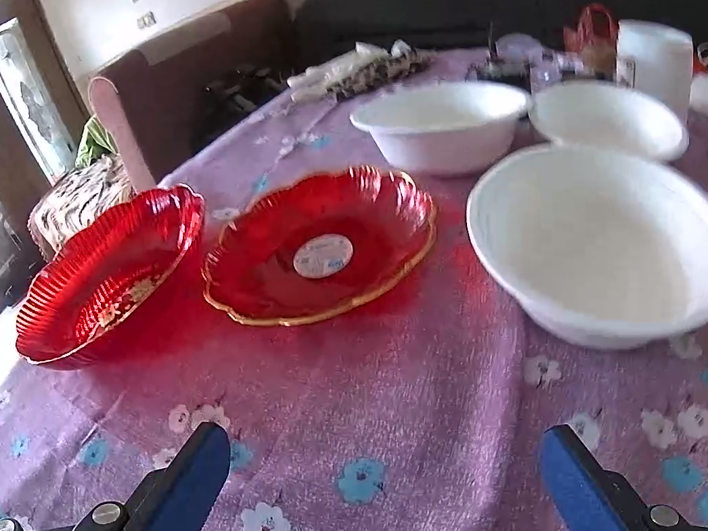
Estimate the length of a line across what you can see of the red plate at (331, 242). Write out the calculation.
Actual size ≈ 16.1 cm
Edges: (205, 295), (432, 199)
Size in pixels = sqrt((432 - 205)^2 + (295 - 199)^2) = 246 px
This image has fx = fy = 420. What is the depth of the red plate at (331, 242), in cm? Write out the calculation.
Depth = focal length * actual size / size in pixels = 420 * 16.1 / 246 = 27.5 cm
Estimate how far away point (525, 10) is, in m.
1.057
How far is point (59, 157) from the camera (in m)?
2.301
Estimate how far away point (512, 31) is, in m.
1.106
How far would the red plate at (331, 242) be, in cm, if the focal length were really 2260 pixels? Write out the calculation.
Depth = focal length * actual size / size in pixels = 2260 * 16.1 / 246 = 147.9 cm
